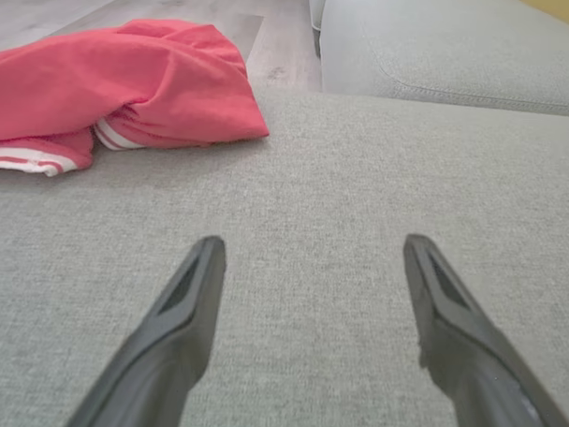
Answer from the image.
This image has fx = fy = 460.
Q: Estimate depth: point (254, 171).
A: Roughly 10.8 in.
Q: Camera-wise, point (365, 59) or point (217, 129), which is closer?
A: Point (217, 129).
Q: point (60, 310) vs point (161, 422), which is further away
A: Point (60, 310).
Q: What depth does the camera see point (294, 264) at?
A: Roughly 8.4 in.
